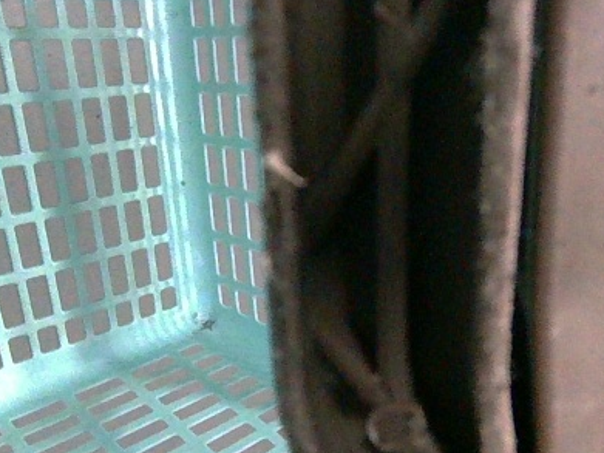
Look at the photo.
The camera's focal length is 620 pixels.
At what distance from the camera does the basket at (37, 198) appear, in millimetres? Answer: 311 millimetres
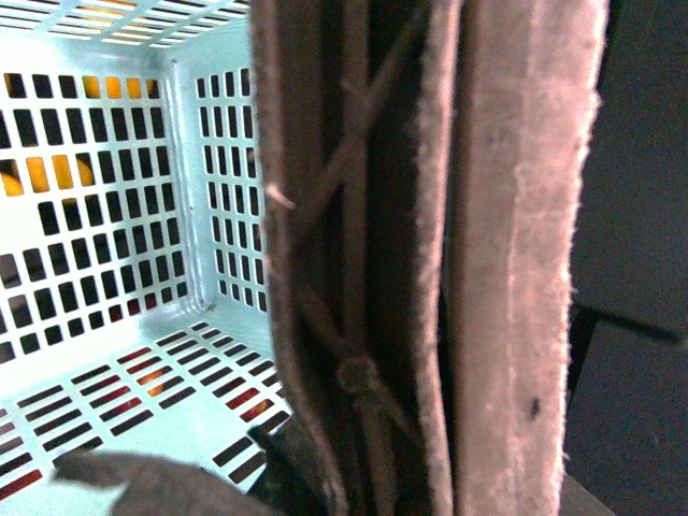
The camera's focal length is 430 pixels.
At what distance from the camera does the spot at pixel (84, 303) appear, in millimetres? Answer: 306 millimetres
